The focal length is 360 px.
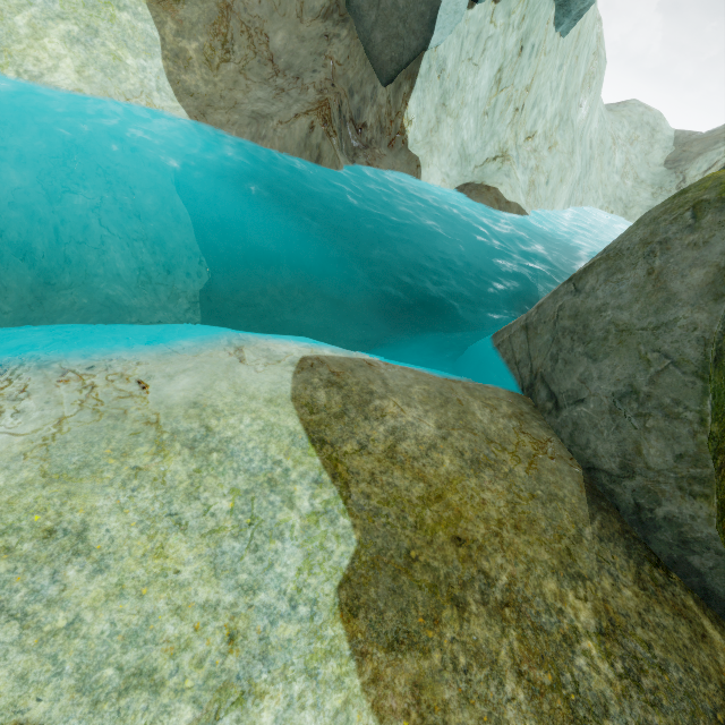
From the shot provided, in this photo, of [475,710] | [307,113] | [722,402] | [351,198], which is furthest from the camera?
[351,198]

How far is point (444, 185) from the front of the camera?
1894 centimetres

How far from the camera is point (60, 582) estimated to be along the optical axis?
3418 mm

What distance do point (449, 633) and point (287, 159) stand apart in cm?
1616

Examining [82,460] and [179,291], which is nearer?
[82,460]

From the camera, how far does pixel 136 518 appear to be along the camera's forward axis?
157 inches

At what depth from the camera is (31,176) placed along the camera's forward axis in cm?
1125

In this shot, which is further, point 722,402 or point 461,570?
point 722,402

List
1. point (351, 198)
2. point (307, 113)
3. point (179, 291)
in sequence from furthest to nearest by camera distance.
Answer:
point (351, 198) → point (307, 113) → point (179, 291)

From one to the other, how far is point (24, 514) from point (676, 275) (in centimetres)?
925

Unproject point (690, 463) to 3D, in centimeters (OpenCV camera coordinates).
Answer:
(507, 157, 560)

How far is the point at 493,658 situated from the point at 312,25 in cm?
2168

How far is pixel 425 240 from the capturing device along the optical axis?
59.7ft

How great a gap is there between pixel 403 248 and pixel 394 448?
45.5 ft

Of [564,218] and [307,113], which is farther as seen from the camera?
[564,218]

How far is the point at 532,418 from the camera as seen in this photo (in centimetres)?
745

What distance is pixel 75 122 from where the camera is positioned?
12.1 m

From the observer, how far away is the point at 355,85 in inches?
633

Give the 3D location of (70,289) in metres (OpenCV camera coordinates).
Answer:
(-9.54, -2.39, 11.86)

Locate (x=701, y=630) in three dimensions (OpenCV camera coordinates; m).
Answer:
(4.89, 3.86, 5.22)

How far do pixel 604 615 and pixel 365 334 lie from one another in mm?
12605

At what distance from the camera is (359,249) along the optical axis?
1680cm

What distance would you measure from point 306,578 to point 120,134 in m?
15.8
